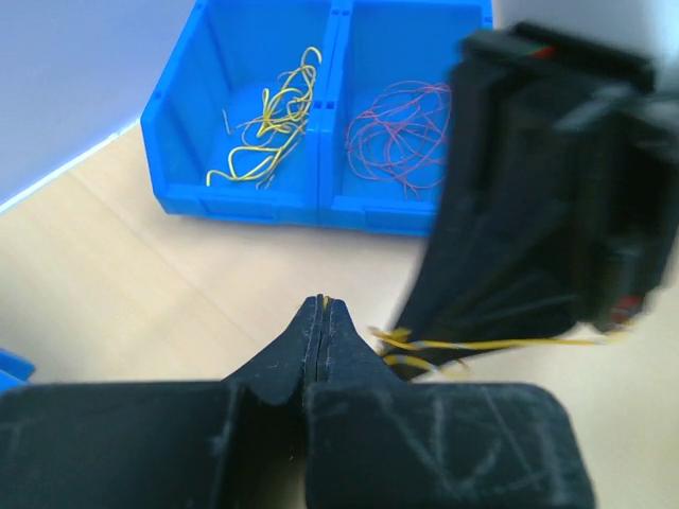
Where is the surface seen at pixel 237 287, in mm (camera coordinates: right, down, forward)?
(-99, 26, 392)

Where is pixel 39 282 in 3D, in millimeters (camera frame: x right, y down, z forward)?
(-292, 21, 397)

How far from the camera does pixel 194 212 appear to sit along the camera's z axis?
397 millimetres

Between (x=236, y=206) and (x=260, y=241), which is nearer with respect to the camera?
(x=236, y=206)

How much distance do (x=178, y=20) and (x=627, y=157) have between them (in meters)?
0.516

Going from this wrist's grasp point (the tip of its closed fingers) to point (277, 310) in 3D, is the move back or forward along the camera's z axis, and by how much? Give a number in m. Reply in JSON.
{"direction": "forward", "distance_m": 0.231}

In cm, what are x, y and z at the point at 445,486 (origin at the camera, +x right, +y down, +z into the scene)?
(0.7, 1.6, 2.9)

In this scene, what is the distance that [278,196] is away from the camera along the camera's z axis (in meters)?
0.374

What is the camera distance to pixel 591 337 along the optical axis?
36.3 centimetres

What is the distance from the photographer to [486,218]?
0.426 ft

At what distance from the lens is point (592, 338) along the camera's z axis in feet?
1.188

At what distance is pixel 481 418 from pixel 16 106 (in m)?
0.524

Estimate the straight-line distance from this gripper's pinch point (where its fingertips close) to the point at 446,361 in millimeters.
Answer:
56

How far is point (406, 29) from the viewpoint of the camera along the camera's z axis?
1.455 feet

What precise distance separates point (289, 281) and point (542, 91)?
1.032 ft

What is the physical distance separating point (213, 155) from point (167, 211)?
0.099m

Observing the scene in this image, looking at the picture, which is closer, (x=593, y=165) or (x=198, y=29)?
(x=593, y=165)

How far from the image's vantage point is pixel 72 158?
18.64 inches

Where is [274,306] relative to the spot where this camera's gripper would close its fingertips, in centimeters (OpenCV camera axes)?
(-5.7, 2.7, 23.3)

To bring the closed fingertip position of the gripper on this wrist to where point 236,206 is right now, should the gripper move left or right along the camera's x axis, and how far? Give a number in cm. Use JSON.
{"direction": "left", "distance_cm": 9.3}

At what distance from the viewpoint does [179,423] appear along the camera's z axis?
0.104ft

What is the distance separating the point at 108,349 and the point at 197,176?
19.0 cm

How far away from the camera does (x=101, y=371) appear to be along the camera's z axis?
1.165ft

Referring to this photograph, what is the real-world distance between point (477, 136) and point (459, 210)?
2.6cm

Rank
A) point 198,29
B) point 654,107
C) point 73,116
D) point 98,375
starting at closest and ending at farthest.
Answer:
1. point 654,107
2. point 98,375
3. point 198,29
4. point 73,116

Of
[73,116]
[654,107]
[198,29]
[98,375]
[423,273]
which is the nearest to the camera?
[654,107]

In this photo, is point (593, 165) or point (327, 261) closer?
point (593, 165)
